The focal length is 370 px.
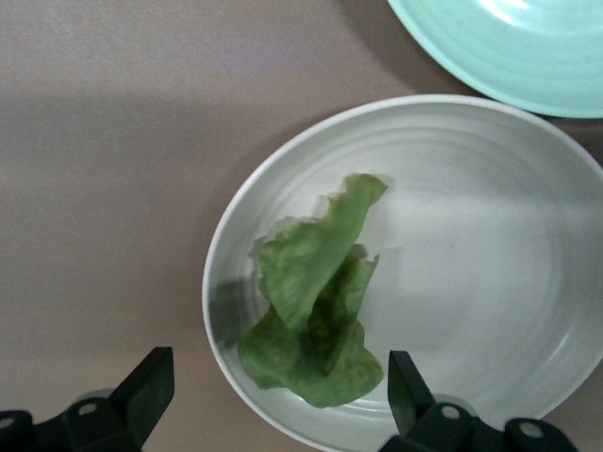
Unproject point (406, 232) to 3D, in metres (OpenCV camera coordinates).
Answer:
(0.051, 0.001, 0.181)

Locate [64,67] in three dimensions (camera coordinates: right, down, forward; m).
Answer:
(-0.107, -0.073, 0.162)

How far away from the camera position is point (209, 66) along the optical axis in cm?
16.1

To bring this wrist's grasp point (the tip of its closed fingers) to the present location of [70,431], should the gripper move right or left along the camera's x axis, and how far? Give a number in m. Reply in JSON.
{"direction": "left", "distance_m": 0.053}

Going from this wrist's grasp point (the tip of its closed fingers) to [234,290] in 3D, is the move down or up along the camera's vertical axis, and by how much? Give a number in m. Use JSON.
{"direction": "up", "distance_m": 0.032}

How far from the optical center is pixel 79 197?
184 millimetres

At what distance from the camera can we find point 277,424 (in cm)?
19.8

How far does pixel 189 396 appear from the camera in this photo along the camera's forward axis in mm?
229

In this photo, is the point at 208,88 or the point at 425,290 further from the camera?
the point at 425,290

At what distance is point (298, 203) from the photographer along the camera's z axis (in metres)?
0.175

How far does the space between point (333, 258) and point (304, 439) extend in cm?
11.6

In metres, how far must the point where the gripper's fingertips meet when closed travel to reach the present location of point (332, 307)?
0.036

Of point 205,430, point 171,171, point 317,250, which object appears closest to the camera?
point 317,250

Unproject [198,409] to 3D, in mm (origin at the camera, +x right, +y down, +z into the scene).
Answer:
(-68, 115, 233)

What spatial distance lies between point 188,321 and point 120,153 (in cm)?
9.9

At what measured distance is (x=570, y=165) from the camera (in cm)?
15.0

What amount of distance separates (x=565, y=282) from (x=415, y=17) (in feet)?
0.471

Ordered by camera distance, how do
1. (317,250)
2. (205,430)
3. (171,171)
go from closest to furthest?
(317,250) → (171,171) → (205,430)

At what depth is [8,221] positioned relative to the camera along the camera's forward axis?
0.189 m

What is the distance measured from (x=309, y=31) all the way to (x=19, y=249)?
7.35 inches

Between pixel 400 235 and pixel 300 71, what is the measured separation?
91mm

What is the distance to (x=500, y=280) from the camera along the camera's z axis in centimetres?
18.7

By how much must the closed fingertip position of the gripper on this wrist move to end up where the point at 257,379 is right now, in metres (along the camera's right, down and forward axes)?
(-0.014, 0.017, 0.029)

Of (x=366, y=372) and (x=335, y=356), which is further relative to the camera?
(x=366, y=372)

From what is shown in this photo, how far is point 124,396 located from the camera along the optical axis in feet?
0.381

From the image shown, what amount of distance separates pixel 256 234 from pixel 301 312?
46 millimetres
